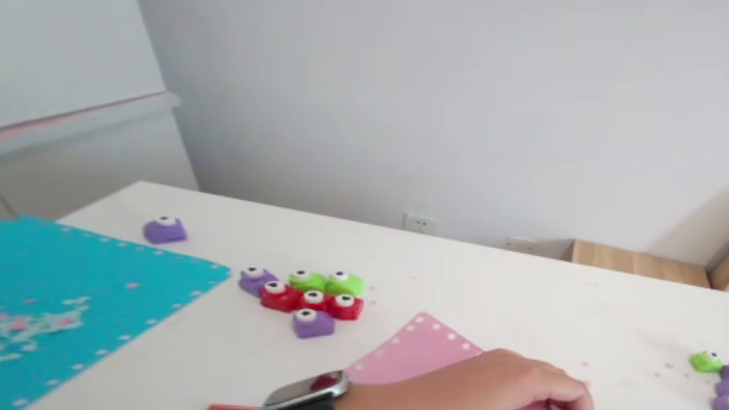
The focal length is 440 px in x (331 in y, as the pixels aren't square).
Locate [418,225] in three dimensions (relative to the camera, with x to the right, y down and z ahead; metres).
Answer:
(0.137, 0.067, 1.277)

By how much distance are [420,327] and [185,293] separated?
0.229m

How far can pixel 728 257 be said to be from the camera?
90.3 cm

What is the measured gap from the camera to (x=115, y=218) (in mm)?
610

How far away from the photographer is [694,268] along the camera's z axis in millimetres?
982

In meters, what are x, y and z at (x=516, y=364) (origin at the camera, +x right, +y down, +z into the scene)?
(0.083, 0.127, 0.245)

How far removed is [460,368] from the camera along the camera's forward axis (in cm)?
24.9

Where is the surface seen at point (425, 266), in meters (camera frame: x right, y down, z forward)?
(0.065, 0.095, 0.549)

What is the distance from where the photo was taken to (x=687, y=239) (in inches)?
38.43

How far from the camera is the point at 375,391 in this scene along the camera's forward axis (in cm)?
24.4

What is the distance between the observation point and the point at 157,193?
2.161ft

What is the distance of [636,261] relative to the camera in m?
0.998

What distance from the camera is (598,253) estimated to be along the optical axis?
1034 mm
